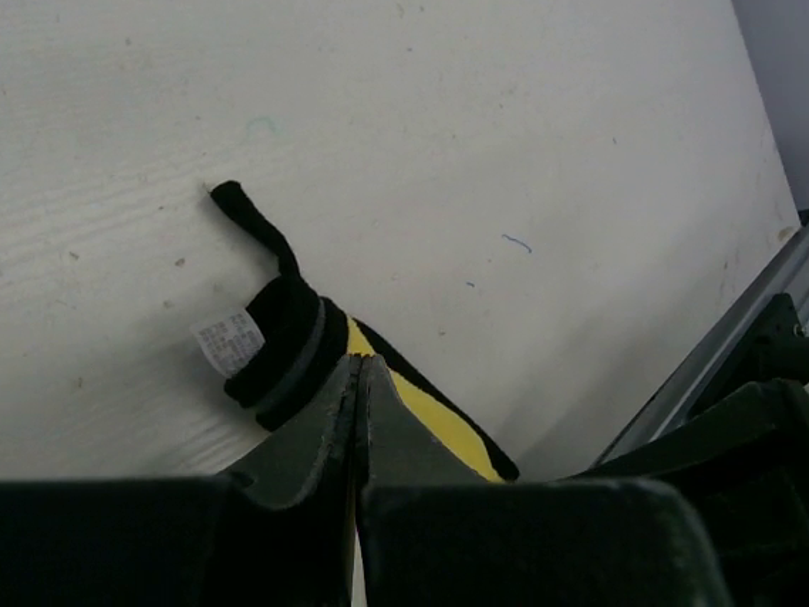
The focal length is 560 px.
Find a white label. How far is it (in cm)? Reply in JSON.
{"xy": [226, 344], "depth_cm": 19.1}
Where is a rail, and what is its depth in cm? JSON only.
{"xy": [727, 351], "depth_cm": 41.9}
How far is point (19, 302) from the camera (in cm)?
16.4
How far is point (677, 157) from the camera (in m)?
0.43
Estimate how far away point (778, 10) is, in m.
0.58
